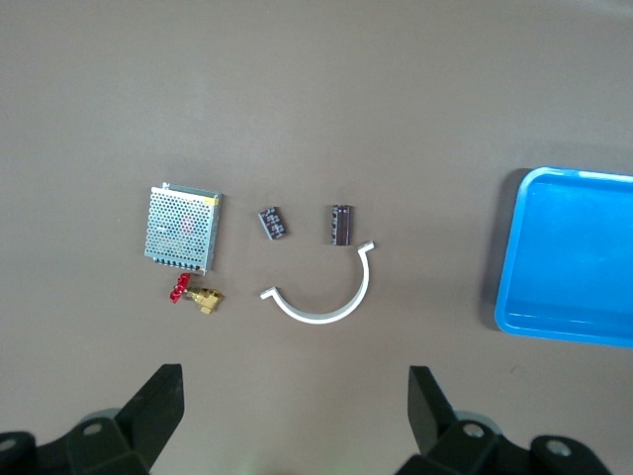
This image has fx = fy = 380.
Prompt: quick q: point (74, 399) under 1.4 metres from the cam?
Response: Yes

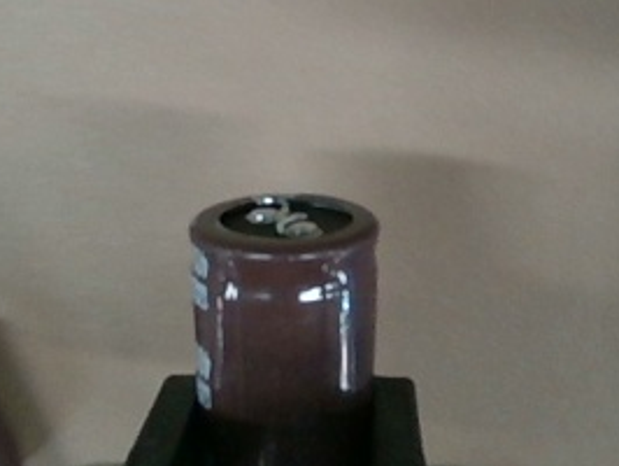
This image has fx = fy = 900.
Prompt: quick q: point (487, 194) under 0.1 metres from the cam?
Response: No

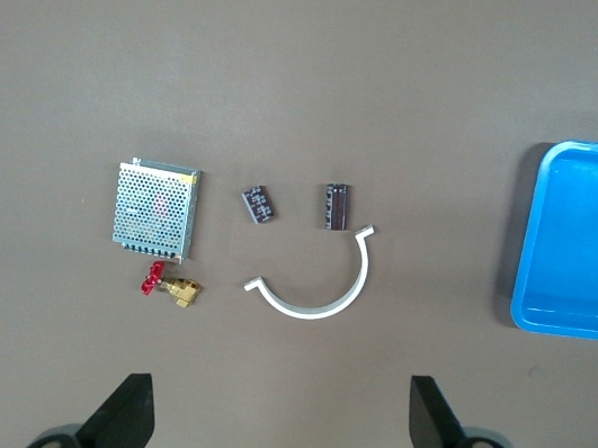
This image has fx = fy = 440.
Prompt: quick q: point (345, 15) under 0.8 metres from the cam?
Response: Yes

